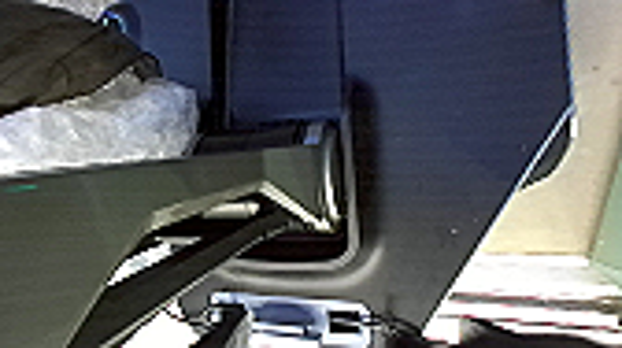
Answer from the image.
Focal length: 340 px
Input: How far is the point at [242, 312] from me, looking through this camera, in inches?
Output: About 4.2 in.
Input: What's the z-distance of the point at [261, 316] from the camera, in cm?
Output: About 46.3 cm.
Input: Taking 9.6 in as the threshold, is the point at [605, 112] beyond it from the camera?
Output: Yes.
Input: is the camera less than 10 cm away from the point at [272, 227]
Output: No.
